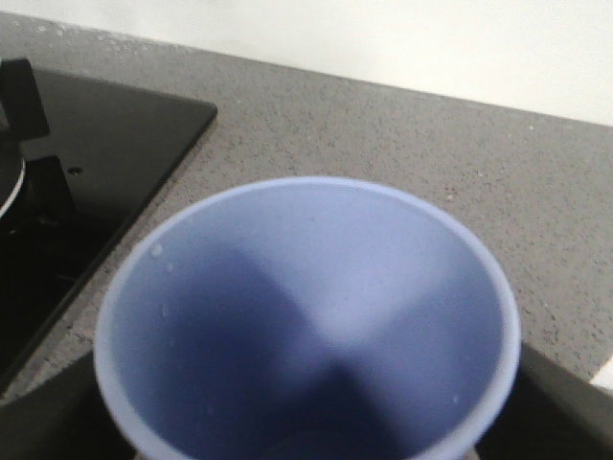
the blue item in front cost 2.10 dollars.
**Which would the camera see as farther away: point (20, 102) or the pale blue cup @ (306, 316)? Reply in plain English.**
Between point (20, 102) and the pale blue cup @ (306, 316), the more distant from the lens is point (20, 102).

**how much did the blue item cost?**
2.10 dollars

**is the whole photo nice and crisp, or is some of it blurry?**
some of it is blurry, especially along the bottom edge.

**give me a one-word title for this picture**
countertop

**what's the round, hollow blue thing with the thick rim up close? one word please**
cup

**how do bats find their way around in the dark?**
many bats use echolocation, making high-pitched sounds and listening for the echoes.

